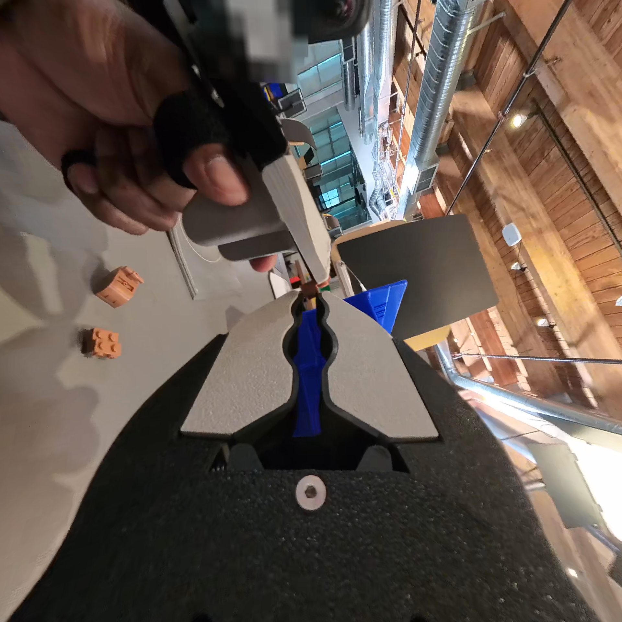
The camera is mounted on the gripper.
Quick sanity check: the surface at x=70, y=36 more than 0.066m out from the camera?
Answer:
Yes
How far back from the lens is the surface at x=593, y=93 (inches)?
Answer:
78.8in
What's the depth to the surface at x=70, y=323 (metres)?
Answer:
0.154m
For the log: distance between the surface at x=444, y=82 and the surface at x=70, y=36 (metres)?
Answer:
3.977m
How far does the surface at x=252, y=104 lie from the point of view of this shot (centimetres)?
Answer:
10.1cm
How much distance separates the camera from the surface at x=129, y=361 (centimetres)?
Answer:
18.3cm
